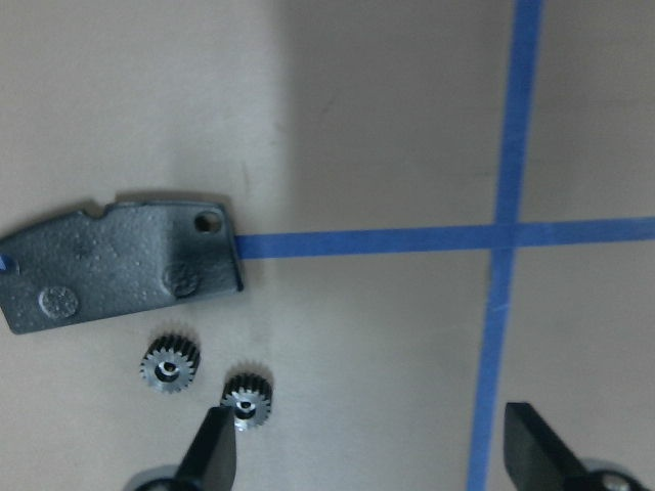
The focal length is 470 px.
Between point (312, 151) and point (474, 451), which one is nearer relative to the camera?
point (312, 151)

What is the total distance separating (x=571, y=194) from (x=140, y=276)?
16.8 cm

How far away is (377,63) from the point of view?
165 millimetres

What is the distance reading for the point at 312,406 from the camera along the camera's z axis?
209 millimetres

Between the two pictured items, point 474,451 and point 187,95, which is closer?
point 187,95

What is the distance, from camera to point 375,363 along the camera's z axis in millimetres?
205

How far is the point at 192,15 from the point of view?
0.512 feet

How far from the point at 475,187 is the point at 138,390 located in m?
0.161

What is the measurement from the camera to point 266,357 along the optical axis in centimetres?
20.0

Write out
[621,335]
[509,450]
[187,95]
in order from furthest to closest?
[621,335] → [187,95] → [509,450]

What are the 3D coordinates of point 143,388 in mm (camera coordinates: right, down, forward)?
(-79, 59, 200)

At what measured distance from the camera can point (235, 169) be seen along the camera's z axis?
0.570 ft

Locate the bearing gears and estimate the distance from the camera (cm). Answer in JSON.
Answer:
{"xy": [169, 365], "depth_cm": 19.2}

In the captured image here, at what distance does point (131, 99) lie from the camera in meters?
0.163

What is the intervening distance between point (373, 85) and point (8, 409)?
0.649ft

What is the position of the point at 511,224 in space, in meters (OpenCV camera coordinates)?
(0.072, -0.009, 0.189)

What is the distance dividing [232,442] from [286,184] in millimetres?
90

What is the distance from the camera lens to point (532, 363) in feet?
0.692
